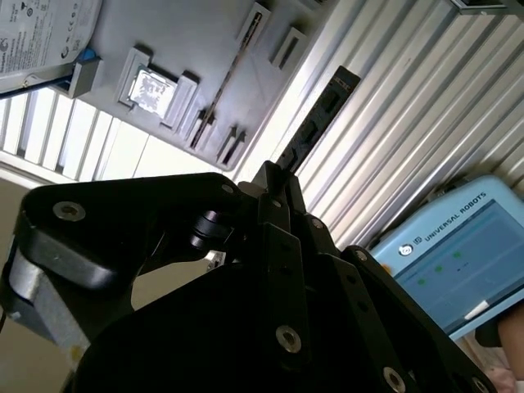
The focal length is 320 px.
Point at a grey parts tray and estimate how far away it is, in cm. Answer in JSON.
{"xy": [197, 33], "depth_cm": 28.8}
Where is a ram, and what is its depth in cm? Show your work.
Pixel: (319, 115)
Endpoints: (284, 169), (350, 72)
Size in pixels = sqrt((350 - 284)^2 + (169 - 72)^2) = 117 px
Physical size: about 5.0 cm
Distance = focal length * physical size / size in pixels = 320 * 5.0 / 117 = 13.7 cm
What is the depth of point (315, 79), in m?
0.317
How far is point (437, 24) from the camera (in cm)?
29.6
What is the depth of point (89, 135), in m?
0.338
